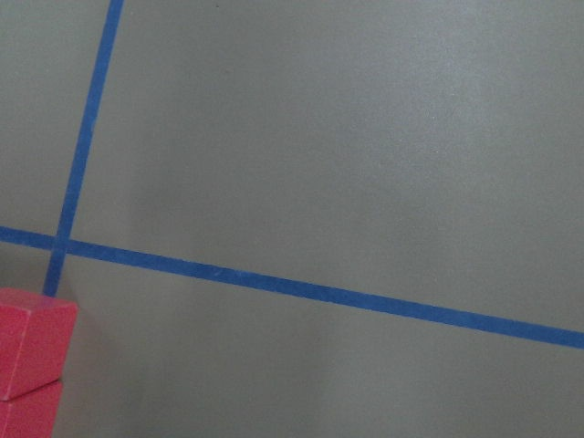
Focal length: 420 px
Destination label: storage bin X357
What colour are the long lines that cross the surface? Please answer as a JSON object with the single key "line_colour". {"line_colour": "blue"}
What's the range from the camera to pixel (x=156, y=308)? Close to 11.0 inches.
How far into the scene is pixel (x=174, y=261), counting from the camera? Its depth is about 11.1 inches.
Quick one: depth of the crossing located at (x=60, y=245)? Depth: 11.3 inches.
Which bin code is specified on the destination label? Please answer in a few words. Bin X357
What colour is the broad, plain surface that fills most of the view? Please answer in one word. Grey
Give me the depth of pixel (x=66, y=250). Roughly 11.3 inches.
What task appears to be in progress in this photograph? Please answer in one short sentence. No particular task can be determined from this view.
